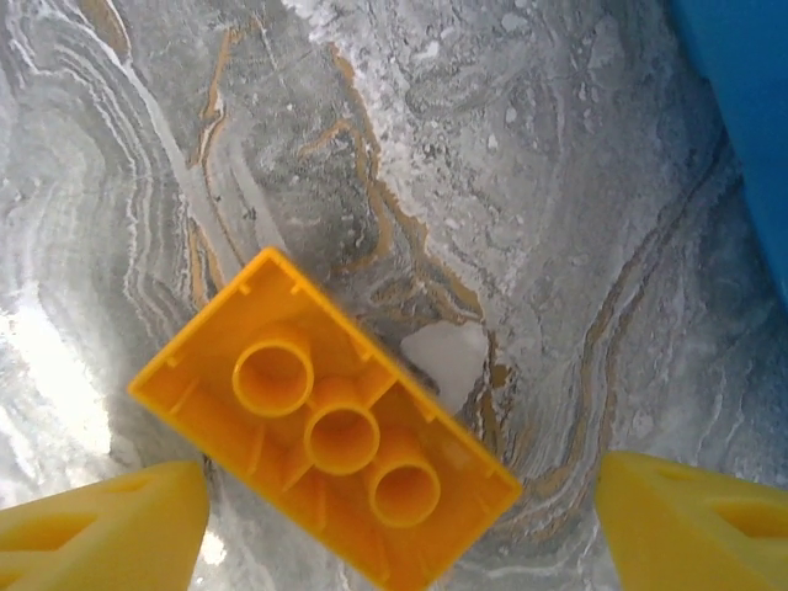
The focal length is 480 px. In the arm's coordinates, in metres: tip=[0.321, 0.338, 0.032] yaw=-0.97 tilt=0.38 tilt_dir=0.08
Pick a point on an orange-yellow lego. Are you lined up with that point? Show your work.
Orange-yellow lego: pixel (272, 381)
Going straight down, the gripper lands at: (401, 478)
Gap right in the picture ≈ -0.023 m
Gap up in the picture ≈ 0.023 m
Picture right, in the arm's axes = (cos(yaw), sin(yaw)) = (cos(-0.97), sin(-0.97)) = (0.565, -0.825)
Picture up, in the arm's axes = (-sin(yaw), cos(yaw)) = (0.825, 0.565)
Move = gap right × picture right + gap up × picture up = -0.023 × (0.565, -0.825) + 0.023 × (0.825, 0.565) = (0.006, 0.032) m
New position = tip + move = (0.321, 0.338) + (0.006, 0.032) = (0.327, 0.370) m
Length of the move = √(0.006² + 0.032²) = 0.033 m
Lined up (within 0.02 m)? 0.033 ≥ 0.02, so no
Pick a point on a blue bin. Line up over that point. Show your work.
Blue bin: pixel (734, 37)
Going straight down, the gripper lands at: (401, 478)
Gap right in the picture ≈ 0.052 m
Gap up in the picture ≈ 0.077 m
Picture right, in the arm's axes = (cos(yaw), sin(yaw)) = (cos(-0.97), sin(-0.97)) = (0.565, -0.825)
Picture up, in the arm's axes = (-sin(yaw), cos(yaw)) = (0.825, 0.565)
Move = gap right × picture right + gap up × picture up = 0.052 × (0.565, -0.825) + 0.077 × (0.825, 0.565) = (0.093, 0.001) m
New position = tip + move = (0.321, 0.338) + (0.093, 0.001) = (0.414, 0.339) m
Length of the move = √(0.093² + 0.001²) = 0.093 m
Lined up to begin with (within 0.02 m)? 0.093 ≥ 0.02, so no
